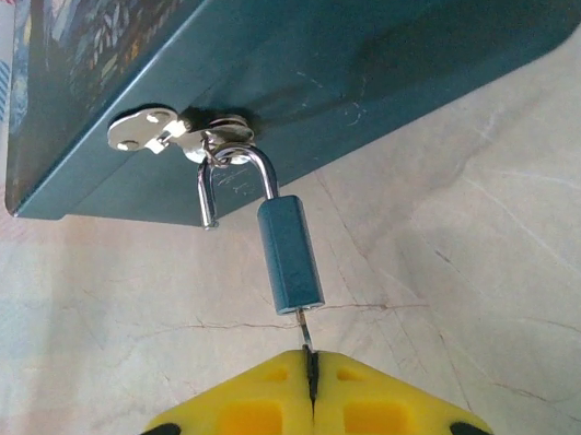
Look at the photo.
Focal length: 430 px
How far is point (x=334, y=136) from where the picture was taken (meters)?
Maybe 0.125 m.

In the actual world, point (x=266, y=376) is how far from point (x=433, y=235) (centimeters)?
About 6.1 cm, straight-line.

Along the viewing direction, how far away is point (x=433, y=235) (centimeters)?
11.5 cm or so.

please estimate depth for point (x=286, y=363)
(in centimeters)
The camera is 8.4 cm from point (x=286, y=363).

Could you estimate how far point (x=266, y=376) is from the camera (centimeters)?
Somewhere near 8.0 cm.

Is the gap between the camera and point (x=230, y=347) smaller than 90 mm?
Nope.

